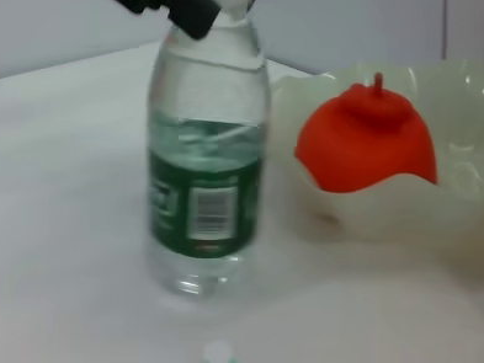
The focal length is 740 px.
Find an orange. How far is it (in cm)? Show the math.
Pixel: (363, 138)
Edge pixels: (297, 139), (427, 126)
Size in the image = √((427 - 297)² + (139 - 126)²) = 131 px
Physical size ≈ 7.7 cm
Distance from the camera = focal length · physical size / size in the image = 740 · 7.7 / 131 = 43.5 cm
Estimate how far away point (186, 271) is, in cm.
39.3
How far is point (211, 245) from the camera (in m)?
0.38
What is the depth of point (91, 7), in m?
0.85
